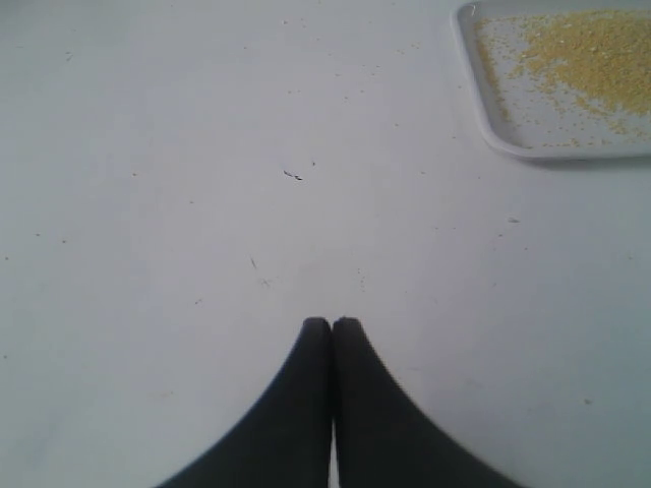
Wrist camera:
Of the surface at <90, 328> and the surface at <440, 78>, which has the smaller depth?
Depth-wise, of the surface at <90, 328> and the surface at <440, 78>, the nearer is the surface at <90, 328>.

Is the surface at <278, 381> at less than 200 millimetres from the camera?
yep

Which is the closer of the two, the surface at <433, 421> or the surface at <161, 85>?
Between the surface at <433, 421> and the surface at <161, 85>, the one that comes first in depth is the surface at <433, 421>.

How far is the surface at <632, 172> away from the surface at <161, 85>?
The distance from the surface at <632, 172> to the surface at <161, 85> is 334 millimetres.

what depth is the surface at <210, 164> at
The surface at <210, 164> is at a depth of 330 millimetres.

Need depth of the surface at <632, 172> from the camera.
The distance between the camera and the surface at <632, 172> comes out to 296 millimetres.

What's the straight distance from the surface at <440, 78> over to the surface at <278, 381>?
The vector from the surface at <440, 78> to the surface at <278, 381> has a length of 330 millimetres.

